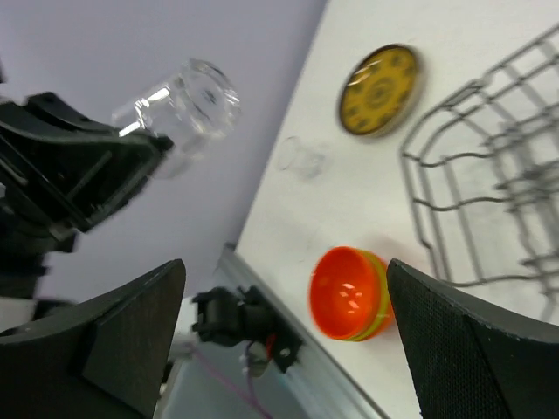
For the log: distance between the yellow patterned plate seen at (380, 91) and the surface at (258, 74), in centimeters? Around 35.3 centimeters, point to point.
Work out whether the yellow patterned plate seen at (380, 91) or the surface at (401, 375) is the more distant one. Probably the yellow patterned plate seen at (380, 91).
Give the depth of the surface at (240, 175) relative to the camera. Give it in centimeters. 84.2 centimeters, roughly.
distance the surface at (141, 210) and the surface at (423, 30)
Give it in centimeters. I'd say 64.0 centimeters.
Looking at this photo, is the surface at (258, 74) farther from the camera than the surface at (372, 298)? Yep.
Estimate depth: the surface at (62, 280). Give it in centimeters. Maybe 72.0 centimeters.
